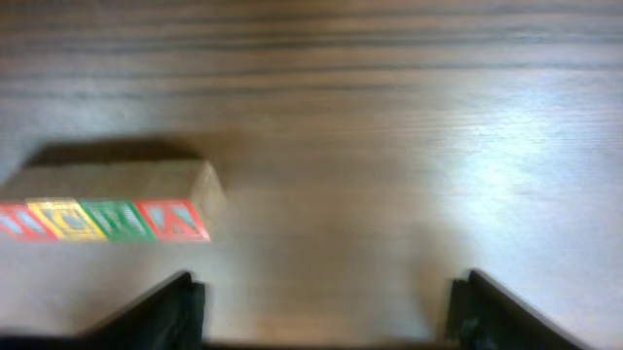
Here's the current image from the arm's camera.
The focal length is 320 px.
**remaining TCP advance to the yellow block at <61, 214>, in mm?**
66 mm

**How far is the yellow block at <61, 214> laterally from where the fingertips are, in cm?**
12.9 cm left

